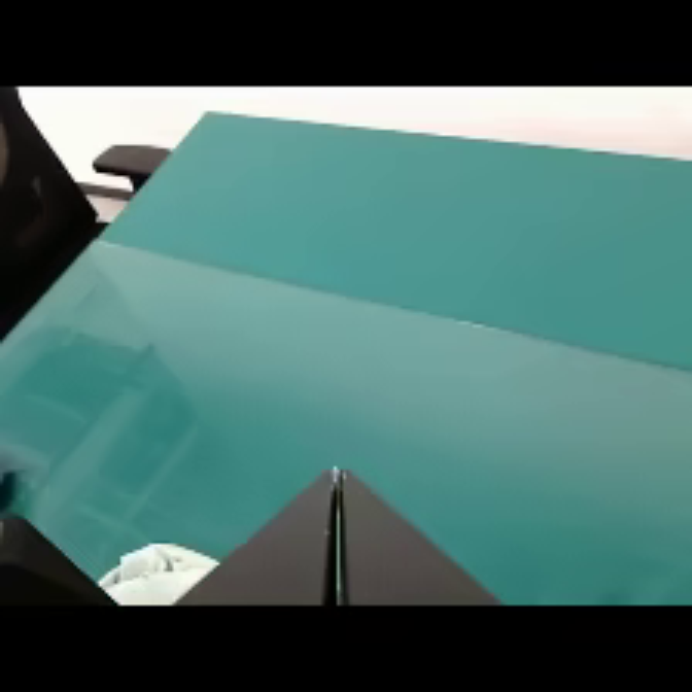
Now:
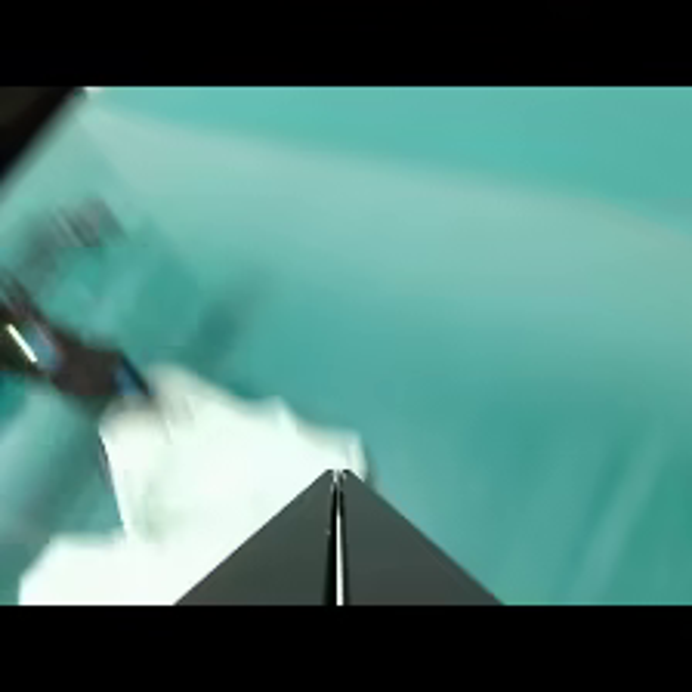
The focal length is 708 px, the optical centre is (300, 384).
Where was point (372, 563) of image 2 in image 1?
on the gripper
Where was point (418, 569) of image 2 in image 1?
on the gripper
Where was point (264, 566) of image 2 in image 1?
on the gripper
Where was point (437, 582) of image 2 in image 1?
on the gripper
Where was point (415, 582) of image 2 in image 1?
on the gripper
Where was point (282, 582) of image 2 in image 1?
on the gripper
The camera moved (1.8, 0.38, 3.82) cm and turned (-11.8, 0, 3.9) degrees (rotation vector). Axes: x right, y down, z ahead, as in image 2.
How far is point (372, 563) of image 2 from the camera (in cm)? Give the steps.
Match in image 1: it moves with the camera, so can't triangulate
Depth by eye ≈ 11.7 cm
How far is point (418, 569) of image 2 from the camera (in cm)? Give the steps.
Match in image 1: it moves with the camera, so can't triangulate
Depth by eye ≈ 11.4 cm
